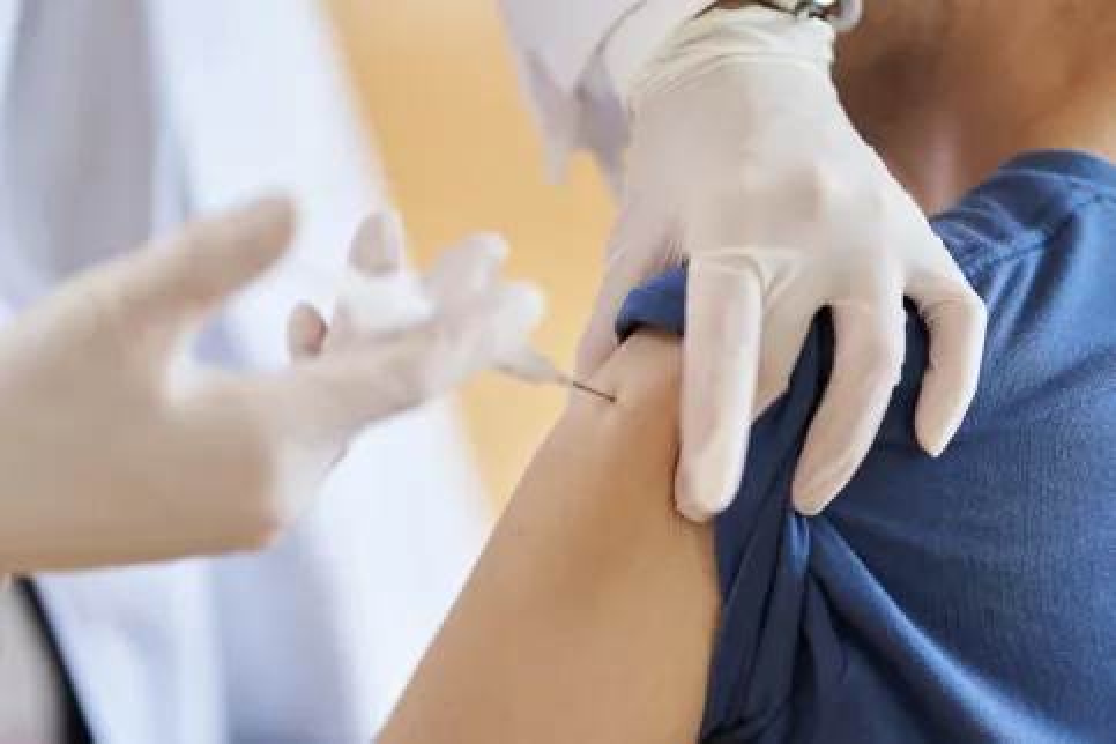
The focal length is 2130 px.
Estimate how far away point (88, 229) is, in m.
0.788
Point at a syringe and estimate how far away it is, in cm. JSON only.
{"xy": [417, 308], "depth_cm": 58.5}
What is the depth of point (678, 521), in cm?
65.3
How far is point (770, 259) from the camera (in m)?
0.682
